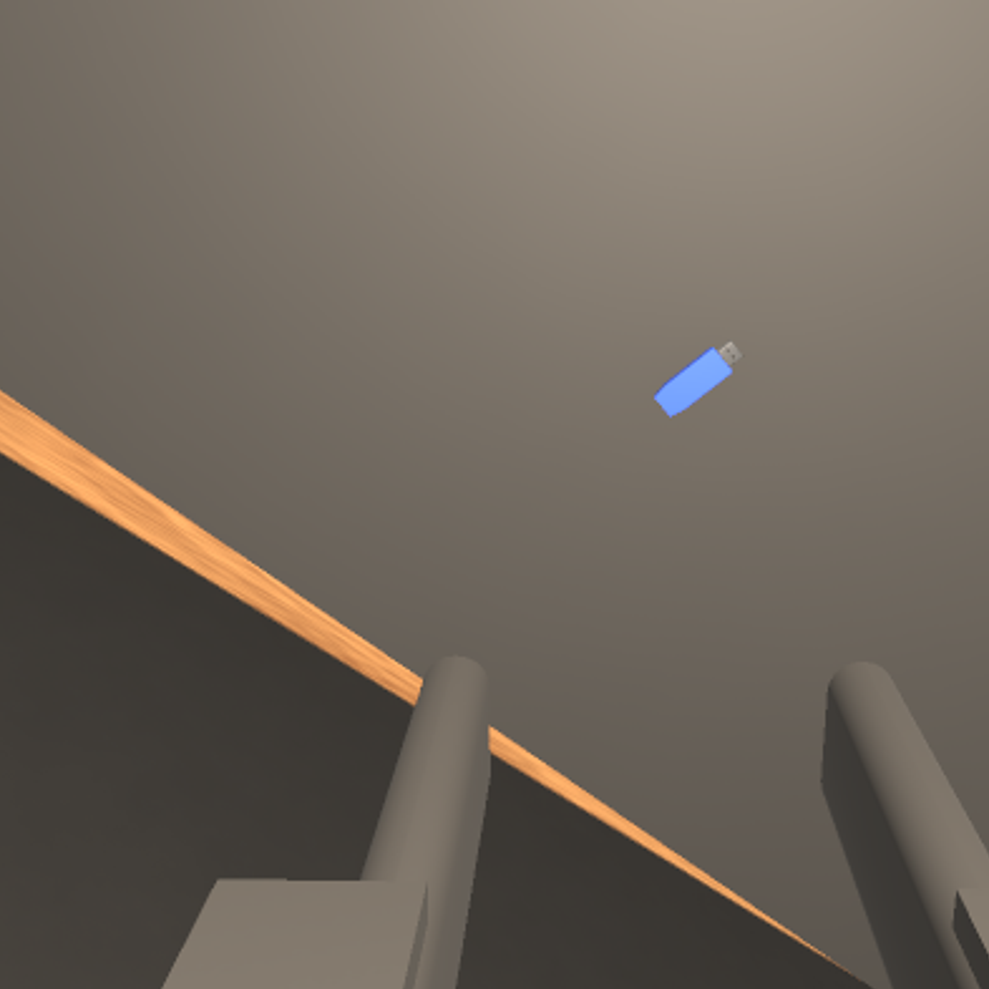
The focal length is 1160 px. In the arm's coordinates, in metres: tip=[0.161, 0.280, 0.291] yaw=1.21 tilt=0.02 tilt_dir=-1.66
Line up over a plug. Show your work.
Plug: at (698, 378)
Where the gripper would land: (631, 350)
Error right in the picture ≈ 0.026 m
Error up in the picture ≈ -0.009 m
Picture right, in the arm's axes = (cos(yaw), sin(yaw)) = (cos(1.21), sin(1.21)) = (0.353, 0.936)
Picture up, in the arm's axes = (-sin(yaw), cos(yaw)) = (-0.936, 0.353)
Move = error right · picture right + error up · picture up = 0.026 · (0.353, 0.936) + (-0.009) · (-0.936, 0.353) = (0.018, 0.021) m
New position = tip + move = (0.161, 0.280) + (0.018, 0.021) = (0.179, 0.301) m
Length of the move = √(0.018² + 0.021²) = 0.028 m
Lined up before the move (within 0.02 m)? 0.028 ≥ 0.02, so no
